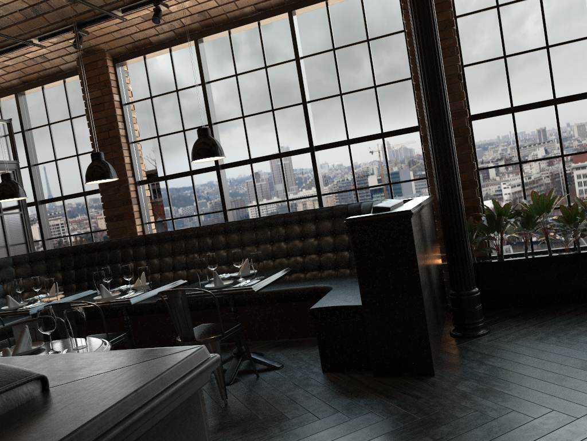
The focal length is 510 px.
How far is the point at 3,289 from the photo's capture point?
6118 mm

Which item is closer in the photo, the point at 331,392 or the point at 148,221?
the point at 331,392

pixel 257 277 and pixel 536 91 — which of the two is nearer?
pixel 257 277

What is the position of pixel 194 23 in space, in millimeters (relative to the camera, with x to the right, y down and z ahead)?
(-1174, -2332, 6038)

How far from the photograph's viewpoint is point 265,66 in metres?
5.96

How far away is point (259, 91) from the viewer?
602 centimetres

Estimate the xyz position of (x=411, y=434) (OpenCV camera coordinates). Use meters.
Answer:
(0.64, 1.15, 2.74)

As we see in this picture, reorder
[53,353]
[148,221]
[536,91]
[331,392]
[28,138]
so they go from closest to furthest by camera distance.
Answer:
[53,353], [331,392], [536,91], [148,221], [28,138]

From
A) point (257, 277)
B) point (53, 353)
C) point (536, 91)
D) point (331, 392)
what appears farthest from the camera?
point (536, 91)

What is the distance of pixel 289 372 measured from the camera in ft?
13.2

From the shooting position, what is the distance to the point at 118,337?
422 centimetres

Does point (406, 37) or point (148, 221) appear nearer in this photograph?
point (406, 37)

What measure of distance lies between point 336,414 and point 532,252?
9.51ft

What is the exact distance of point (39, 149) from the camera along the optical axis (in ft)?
23.7

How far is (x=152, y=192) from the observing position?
6.65 metres

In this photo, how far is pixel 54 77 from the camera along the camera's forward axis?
6901mm

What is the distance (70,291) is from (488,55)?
5.55 meters

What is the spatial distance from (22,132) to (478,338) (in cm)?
654

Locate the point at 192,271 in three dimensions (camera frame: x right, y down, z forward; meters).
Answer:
(-1.16, 0.58, 5.81)

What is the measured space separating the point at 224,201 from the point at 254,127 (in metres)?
0.97

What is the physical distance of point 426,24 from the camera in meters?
4.09

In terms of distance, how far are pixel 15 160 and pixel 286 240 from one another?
4.32m

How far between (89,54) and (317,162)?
332 centimetres
